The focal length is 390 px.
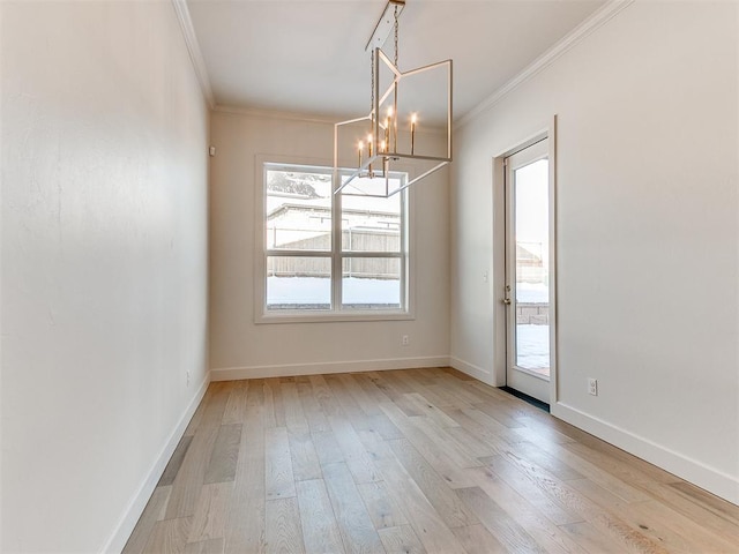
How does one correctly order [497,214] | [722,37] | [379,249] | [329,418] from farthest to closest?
[379,249], [497,214], [329,418], [722,37]

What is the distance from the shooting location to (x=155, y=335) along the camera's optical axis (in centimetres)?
204

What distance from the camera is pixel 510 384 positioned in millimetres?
3812

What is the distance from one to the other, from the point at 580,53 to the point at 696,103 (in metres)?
1.03

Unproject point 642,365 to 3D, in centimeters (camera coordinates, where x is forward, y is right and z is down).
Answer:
(236, 164, 53)

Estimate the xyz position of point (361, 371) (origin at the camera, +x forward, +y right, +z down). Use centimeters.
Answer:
(442, -8, 106)

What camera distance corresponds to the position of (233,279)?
408 cm

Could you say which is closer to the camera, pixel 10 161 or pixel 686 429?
pixel 10 161

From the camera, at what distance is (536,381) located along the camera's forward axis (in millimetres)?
3475

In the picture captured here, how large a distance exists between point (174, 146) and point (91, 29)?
1.23 metres

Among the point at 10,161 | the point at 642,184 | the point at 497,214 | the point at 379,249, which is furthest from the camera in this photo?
the point at 379,249

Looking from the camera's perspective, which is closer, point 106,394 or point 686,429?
point 106,394

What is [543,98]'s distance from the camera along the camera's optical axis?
320 centimetres

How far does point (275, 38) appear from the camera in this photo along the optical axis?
2863mm

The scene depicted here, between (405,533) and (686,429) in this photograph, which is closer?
(405,533)

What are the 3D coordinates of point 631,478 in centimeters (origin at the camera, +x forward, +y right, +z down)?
(210, 140, 108)

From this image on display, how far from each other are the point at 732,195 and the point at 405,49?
228 cm

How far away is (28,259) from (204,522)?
53.5 inches

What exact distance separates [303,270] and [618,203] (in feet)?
9.91

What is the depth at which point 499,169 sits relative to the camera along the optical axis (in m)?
3.89

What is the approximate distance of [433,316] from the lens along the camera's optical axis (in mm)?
4688

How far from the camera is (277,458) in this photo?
2.33 m

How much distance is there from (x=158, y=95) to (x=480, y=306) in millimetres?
3296
